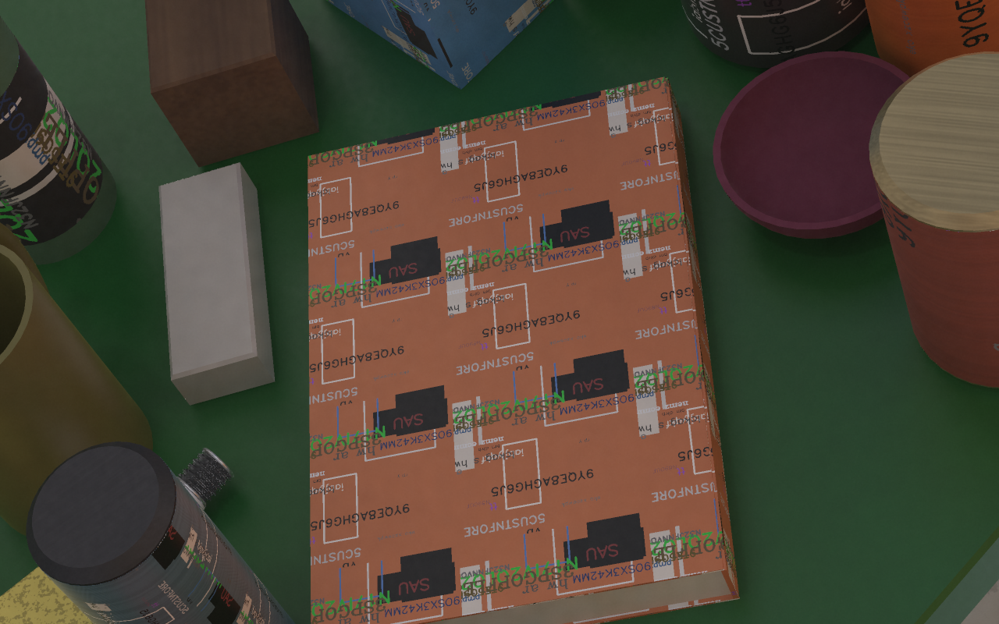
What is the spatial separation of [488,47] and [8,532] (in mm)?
284

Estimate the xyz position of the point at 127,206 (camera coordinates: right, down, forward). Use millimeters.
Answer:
(-161, -46, 1026)

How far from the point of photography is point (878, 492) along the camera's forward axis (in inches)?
33.48

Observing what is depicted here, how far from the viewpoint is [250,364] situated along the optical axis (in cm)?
93.9

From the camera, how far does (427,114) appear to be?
1.007 m

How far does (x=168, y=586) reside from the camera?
781 millimetres

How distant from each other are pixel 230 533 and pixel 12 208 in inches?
6.96

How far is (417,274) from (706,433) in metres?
0.144

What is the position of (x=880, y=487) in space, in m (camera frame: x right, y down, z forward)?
(0.137, 0.063, 0.851)

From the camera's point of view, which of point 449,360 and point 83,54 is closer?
point 449,360

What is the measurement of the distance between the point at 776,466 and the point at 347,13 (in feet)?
1.022

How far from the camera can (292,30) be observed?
1.019 metres

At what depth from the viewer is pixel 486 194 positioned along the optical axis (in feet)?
3.093

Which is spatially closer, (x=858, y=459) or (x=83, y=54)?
(x=858, y=459)

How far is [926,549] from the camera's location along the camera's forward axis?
0.833m

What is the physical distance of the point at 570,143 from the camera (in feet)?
3.100

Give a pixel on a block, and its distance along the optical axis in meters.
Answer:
(230, 74), 0.980 meters
